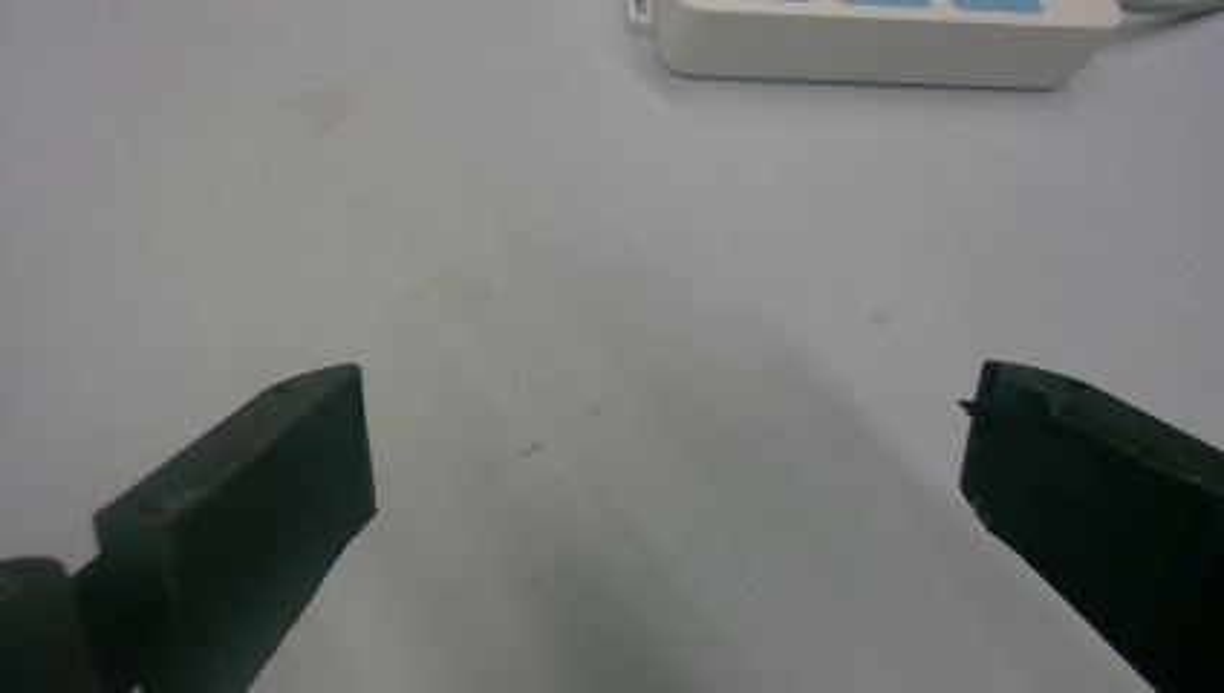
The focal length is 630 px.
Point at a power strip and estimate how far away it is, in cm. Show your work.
Location: (1014, 44)
Edges: (656, 44), (1098, 44)
Apparent span = 1098 - 656 = 442 px
Real span: about 16.1 cm
Distance = focal length * real span / apparent span = 630 * 16.1 / 442 = 22.9 cm
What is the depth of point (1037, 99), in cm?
24.4
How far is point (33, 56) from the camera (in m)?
0.205
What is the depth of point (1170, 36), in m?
0.271
